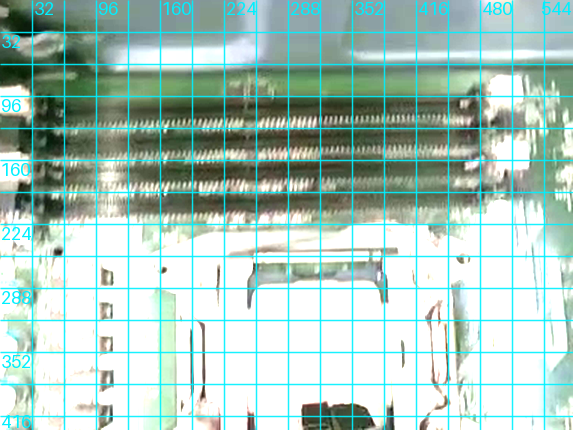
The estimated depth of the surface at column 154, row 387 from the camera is 18.1 centimetres.
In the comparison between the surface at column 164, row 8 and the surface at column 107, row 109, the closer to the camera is the surface at column 164, row 8.
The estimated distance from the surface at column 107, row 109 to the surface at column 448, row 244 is 11.6 centimetres.
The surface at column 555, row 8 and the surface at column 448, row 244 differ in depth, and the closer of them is the surface at column 555, row 8.
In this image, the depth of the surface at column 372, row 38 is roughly 17.7 centimetres.
